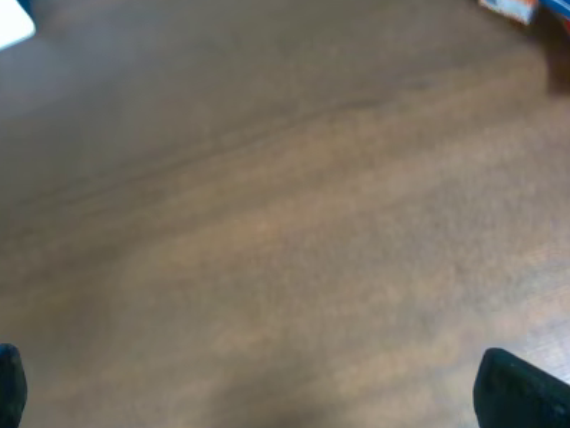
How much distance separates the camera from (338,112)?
1.559 feet

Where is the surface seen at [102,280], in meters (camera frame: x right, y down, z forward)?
(-0.186, 0.068, 0.462)

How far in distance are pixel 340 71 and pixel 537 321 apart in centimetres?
29.2

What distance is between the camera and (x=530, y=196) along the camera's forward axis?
0.419m

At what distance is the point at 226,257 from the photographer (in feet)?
1.470

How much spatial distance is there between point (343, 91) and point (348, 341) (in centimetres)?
24.6

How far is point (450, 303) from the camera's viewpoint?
1.324 ft

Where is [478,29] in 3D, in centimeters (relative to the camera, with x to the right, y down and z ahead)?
(19.4, -18.6, 47.8)

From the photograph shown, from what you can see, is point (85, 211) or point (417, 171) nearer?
point (417, 171)

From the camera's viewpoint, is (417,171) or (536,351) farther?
(417,171)

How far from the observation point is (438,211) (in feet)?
1.406

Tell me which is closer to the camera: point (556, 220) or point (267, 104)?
point (556, 220)

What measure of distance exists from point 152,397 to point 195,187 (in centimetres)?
20.4

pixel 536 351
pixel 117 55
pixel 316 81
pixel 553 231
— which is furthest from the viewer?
pixel 117 55

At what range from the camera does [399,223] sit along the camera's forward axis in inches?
16.98

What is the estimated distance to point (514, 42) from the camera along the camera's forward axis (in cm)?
46.7

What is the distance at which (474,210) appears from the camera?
16.70 inches

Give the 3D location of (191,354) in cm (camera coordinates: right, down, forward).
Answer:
(-8.6, 12.9, 42.6)

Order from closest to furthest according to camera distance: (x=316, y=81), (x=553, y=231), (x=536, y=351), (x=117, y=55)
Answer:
(x=536, y=351), (x=553, y=231), (x=316, y=81), (x=117, y=55)

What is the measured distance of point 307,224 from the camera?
44.5 centimetres

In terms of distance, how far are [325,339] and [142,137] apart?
0.290m

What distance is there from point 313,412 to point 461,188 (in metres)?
0.234

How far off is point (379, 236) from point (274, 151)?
13.4 cm
